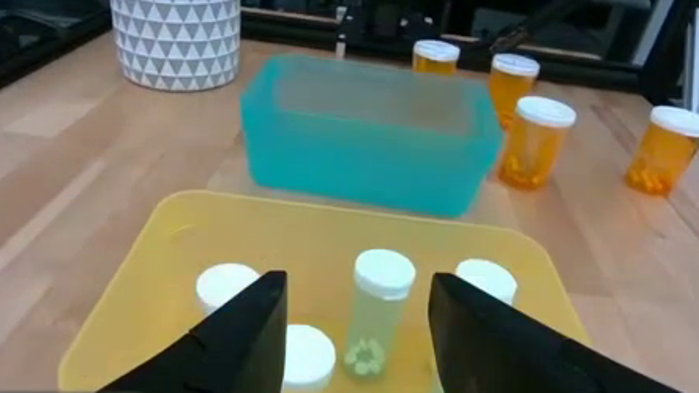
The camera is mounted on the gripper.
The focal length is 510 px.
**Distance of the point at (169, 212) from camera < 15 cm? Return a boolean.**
False

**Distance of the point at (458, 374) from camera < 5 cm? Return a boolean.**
False

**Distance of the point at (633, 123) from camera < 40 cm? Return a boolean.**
False

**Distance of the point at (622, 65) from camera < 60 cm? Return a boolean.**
False

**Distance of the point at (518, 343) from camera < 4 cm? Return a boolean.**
False

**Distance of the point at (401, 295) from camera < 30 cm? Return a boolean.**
True

